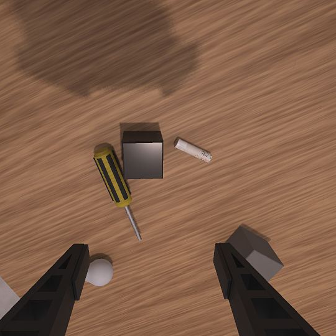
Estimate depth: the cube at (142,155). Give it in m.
The depth is 0.262 m.
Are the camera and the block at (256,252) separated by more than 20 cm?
yes
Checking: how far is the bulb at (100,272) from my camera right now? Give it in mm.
I'd estimate 329 mm.
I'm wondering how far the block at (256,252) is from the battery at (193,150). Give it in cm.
My estimate is 14.1 cm.
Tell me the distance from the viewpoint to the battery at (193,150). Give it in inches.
Somewhere near 11.7 in.
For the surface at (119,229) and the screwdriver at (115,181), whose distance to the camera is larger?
I'd go with the surface at (119,229).
